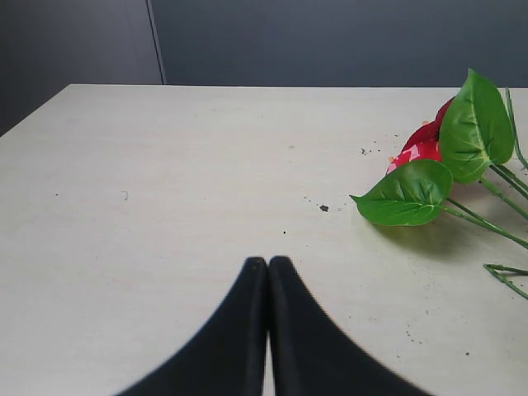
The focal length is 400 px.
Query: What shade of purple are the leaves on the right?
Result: They're green, not purple.
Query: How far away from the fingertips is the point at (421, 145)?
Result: 30.9cm
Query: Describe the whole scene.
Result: A pale, lightly marked surface fills most of the view, with grey panels behind it. On the right lie glossy green leaves and stems, partly covering something red. The dark pointed tips of a gripper reach in from the bottom.
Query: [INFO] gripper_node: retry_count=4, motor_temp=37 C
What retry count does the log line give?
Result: 4 retries
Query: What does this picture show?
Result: It shows a pale tabletop with green leaves and stems and something red at the right, and a dark two-pronged gripper at the bottom.
